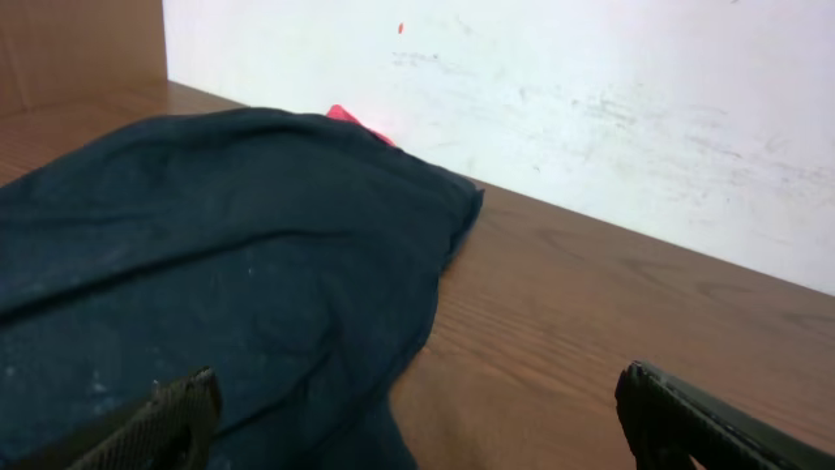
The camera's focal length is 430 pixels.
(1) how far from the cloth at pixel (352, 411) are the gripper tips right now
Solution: ~6.2 inches
